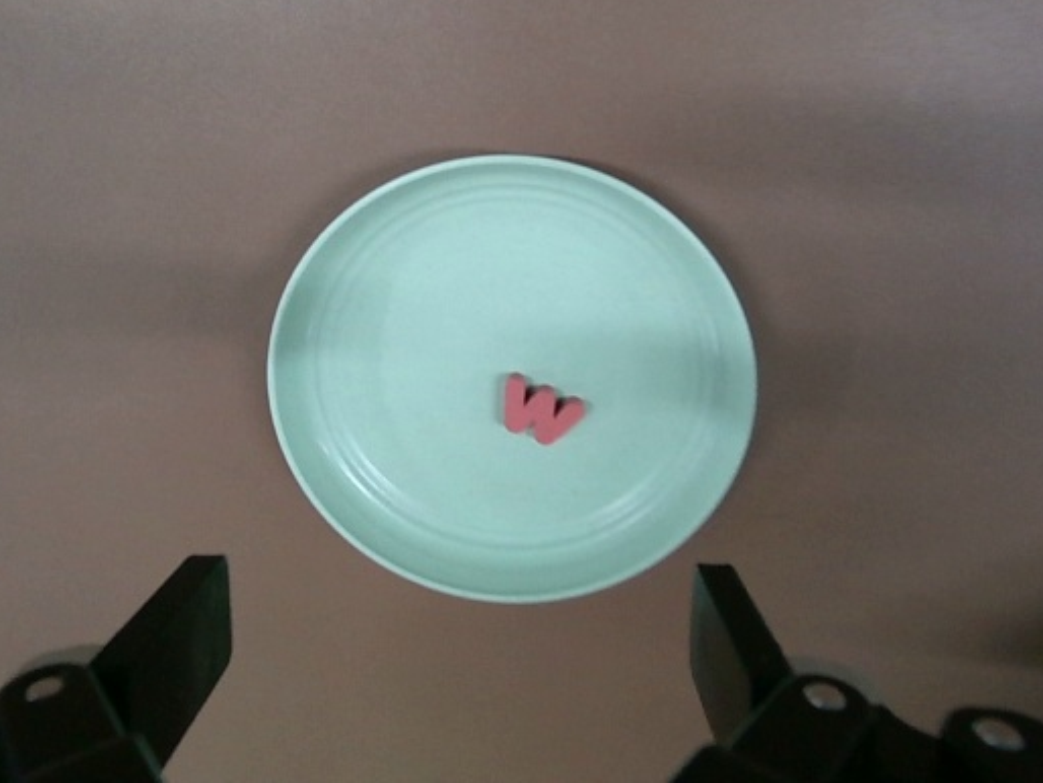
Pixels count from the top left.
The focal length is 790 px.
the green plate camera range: 0.33 metres
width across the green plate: 0.20 metres
